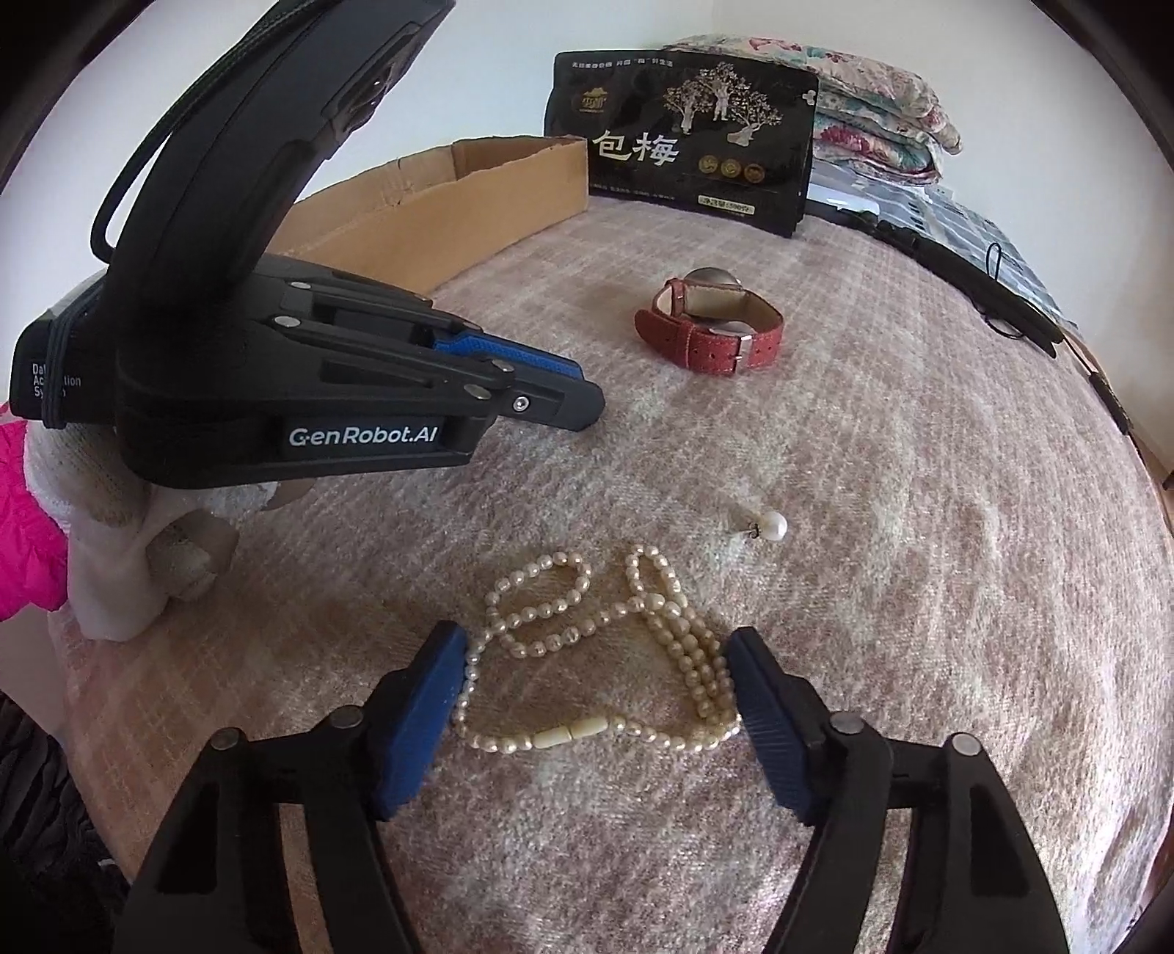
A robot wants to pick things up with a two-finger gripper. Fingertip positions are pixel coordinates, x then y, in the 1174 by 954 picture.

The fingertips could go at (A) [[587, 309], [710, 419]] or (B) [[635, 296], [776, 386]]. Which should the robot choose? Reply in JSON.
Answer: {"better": "B", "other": "slips"}

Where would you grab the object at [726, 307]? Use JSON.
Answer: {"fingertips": [[616, 314], [801, 350]]}

